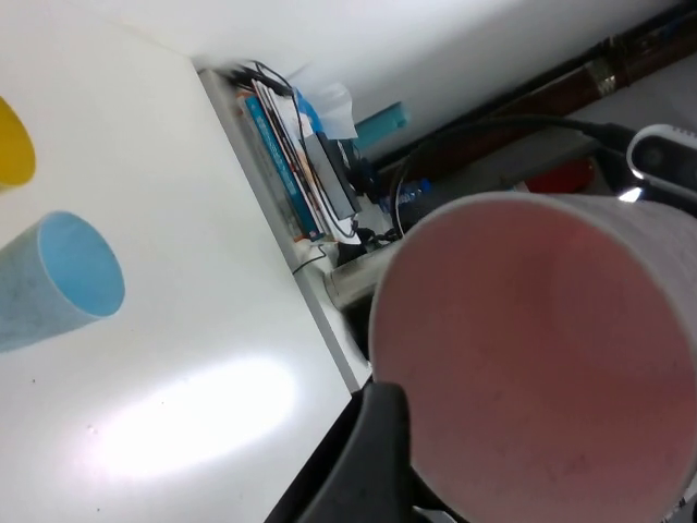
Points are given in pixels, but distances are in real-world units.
The distance separating the point at [74, 116] and the point at [190, 125] is roughly 30.6 centimeters.
Of the point at [244, 381] and the point at [272, 119], the one nearer the lens is the point at [244, 381].
Relative to the camera, the point at [142, 227] sits at a depth of 72.4 centimeters.
